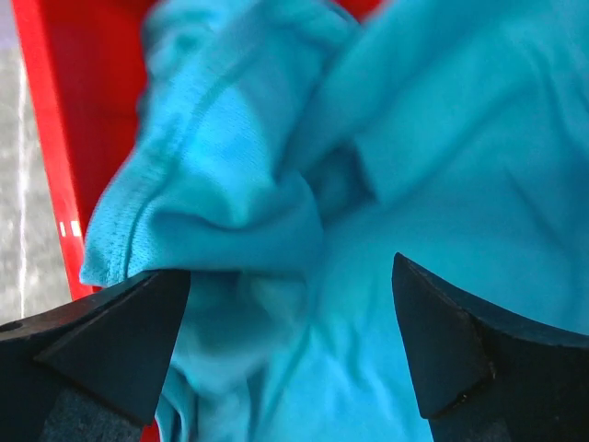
How far the fingers are from the teal cloth located at (314, 145)? Answer: About 0.069 m from the teal cloth located at (314, 145).
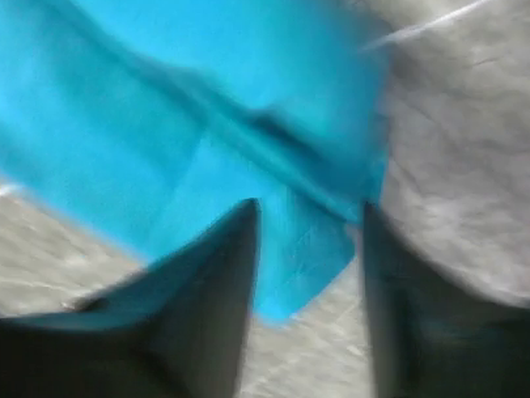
How far the fingers are from the teal cloth located at (115, 38)? Answer: About 0.073 m from the teal cloth located at (115, 38).
